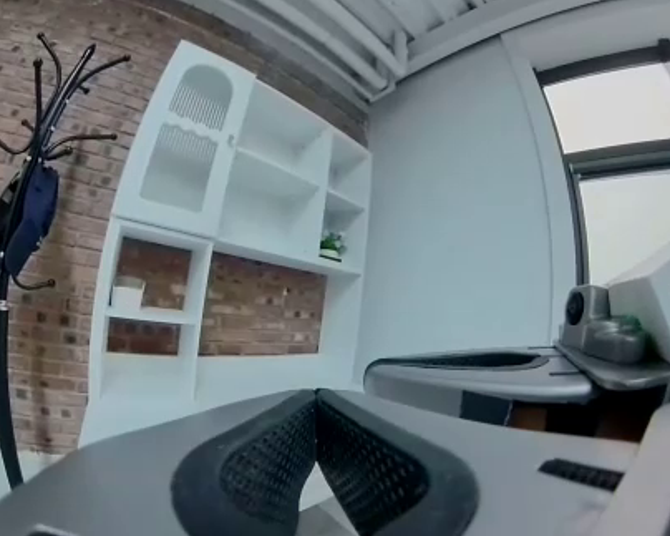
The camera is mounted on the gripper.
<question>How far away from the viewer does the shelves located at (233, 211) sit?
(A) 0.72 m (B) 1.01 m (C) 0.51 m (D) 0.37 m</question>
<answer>(B)</answer>
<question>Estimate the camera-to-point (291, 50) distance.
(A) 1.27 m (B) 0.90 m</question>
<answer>(A)</answer>
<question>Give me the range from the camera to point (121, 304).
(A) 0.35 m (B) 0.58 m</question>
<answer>(B)</answer>
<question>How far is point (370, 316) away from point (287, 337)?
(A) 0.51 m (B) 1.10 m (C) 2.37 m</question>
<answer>(A)</answer>
